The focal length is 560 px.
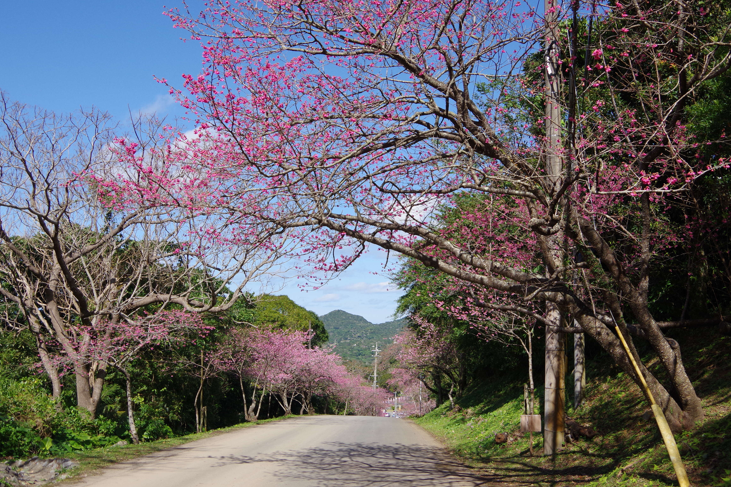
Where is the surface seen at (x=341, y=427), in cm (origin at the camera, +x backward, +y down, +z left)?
(-2446, 785, 103)

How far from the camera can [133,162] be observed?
757 centimetres

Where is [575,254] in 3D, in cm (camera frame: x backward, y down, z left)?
(-864, 16, -319)

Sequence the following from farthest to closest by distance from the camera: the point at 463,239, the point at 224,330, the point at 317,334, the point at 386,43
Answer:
the point at 317,334 > the point at 224,330 > the point at 463,239 > the point at 386,43

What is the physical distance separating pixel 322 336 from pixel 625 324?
178 feet

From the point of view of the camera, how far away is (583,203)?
24.1 ft

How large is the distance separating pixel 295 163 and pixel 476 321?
10.5 m

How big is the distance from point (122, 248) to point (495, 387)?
16251 millimetres

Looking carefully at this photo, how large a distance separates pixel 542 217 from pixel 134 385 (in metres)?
17.8

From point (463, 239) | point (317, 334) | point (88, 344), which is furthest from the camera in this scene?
point (317, 334)

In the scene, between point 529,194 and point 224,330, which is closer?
point 529,194

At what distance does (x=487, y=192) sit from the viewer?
6616 millimetres

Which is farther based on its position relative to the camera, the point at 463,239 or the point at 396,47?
the point at 463,239

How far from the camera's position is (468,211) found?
427 inches

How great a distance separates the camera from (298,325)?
50.0 metres

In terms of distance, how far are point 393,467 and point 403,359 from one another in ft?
82.9

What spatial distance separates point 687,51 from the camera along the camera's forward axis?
890 centimetres

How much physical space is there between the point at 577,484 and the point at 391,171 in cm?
477

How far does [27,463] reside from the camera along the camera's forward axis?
956 centimetres

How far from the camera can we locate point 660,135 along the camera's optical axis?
21.3 feet

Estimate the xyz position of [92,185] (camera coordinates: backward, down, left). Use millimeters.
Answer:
(-14349, -1504, 7028)

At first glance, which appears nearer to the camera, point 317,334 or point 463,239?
point 463,239

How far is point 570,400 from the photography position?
1444 cm
